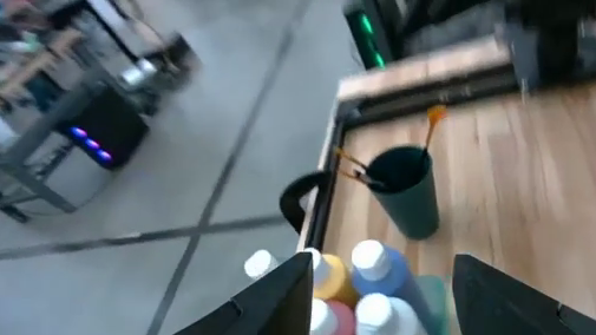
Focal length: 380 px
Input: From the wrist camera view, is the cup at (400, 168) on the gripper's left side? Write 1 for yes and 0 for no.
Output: 0
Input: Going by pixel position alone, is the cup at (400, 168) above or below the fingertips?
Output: above
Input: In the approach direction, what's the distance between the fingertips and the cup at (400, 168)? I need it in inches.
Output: 15 inches
